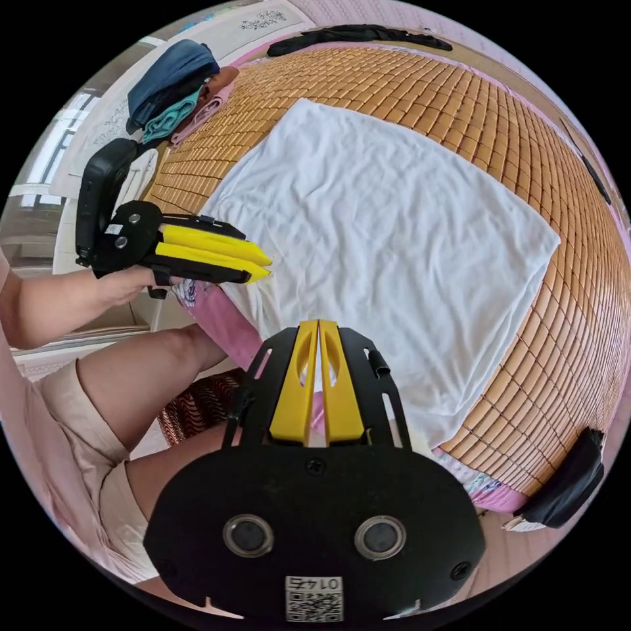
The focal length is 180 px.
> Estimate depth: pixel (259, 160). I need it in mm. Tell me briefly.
Relative to the camera, pixel (259, 160) sits at a depth of 217 mm.
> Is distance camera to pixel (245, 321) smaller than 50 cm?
yep
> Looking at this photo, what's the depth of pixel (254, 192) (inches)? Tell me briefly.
From where the picture was taken, pixel (254, 192) is about 8.9 in away.
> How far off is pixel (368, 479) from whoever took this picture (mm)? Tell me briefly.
Pixel (368, 479) lies at roughly 40 mm from the camera.
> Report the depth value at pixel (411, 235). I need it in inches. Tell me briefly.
Pixel (411, 235) appears at a camera distance of 6.7 in.
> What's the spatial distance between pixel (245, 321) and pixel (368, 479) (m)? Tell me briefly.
Pixel (245, 321) and pixel (368, 479) are 0.223 m apart.
